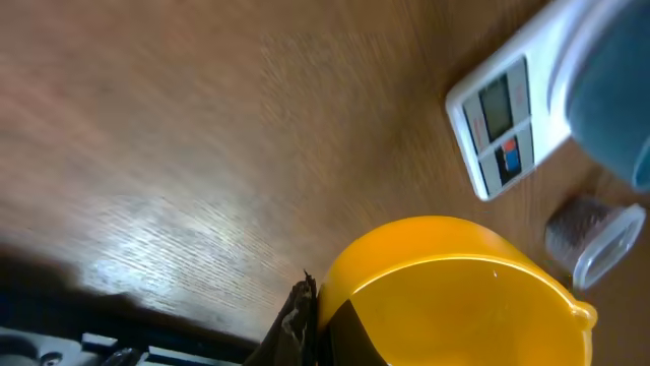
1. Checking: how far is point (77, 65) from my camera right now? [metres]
Roughly 0.133 metres.
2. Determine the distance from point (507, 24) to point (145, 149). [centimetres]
Roughly 25.4 centimetres.
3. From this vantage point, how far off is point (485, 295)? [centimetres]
Roughly 10.6 centimetres.
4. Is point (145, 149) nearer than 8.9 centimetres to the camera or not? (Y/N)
N.
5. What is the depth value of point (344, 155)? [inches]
Roughly 9.0 inches.
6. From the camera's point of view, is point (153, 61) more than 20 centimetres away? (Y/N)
N.
